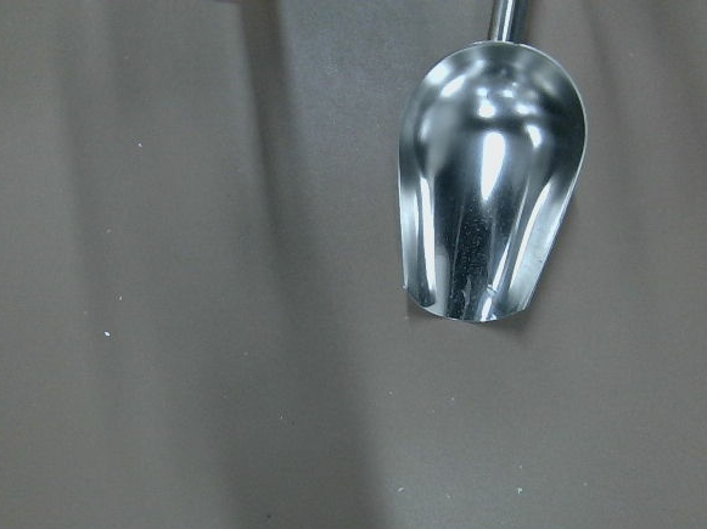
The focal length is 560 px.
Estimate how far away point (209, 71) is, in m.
0.351
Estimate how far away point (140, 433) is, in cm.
34.2
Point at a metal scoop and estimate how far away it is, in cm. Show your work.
Location: (493, 134)
Opposite edges: (399, 161), (581, 161)
Span in the image = 581 - 399 = 182 px
Physical span ~ 9.5 cm
Depth = focal length * physical span / span in the image = 560 * 9.5 / 182 = 29.2 cm
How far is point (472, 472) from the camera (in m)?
0.324
